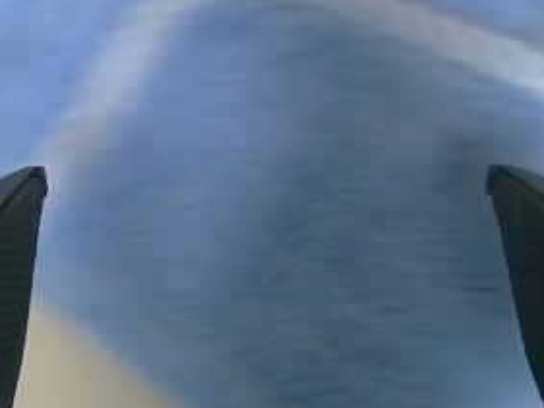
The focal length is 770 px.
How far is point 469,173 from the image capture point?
0.186 metres

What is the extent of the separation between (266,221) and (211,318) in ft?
0.094

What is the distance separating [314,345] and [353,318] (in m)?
0.012

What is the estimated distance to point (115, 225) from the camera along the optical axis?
20.9 cm

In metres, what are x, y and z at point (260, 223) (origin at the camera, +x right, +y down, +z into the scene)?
(-0.003, 0.005, 0.197)

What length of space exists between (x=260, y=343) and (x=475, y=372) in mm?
51

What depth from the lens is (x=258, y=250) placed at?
0.197m

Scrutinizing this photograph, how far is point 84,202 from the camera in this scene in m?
0.213

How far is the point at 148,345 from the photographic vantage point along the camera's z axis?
20.4 cm

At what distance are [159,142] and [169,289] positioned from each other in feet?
0.131

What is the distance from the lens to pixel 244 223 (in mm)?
198

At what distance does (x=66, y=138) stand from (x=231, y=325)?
7.5 centimetres

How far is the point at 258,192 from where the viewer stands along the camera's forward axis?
199mm

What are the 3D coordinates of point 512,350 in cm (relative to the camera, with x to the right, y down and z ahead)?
(5.3, 3.3, 17.9)

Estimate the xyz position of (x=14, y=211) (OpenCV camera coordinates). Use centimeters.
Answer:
(-3.8, 0.1, 11.1)

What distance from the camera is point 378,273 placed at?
189 mm

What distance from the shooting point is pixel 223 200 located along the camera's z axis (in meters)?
0.200
